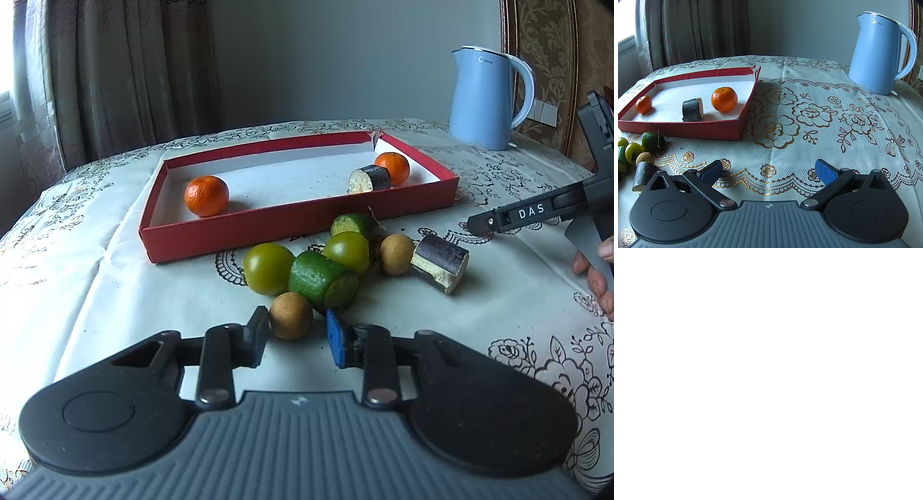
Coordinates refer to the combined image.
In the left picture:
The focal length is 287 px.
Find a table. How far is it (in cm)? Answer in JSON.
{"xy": [96, 289], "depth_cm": 19.5}
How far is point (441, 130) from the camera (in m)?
0.59
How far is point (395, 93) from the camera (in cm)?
102.3
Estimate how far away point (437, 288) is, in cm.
18.5
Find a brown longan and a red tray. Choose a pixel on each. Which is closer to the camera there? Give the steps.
Brown longan: at (291, 315), depth ≈ 14.3 cm
Red tray: at (299, 227), depth ≈ 23.6 cm
Compare the depths: 14.3 < 23.6
Answer: brown longan
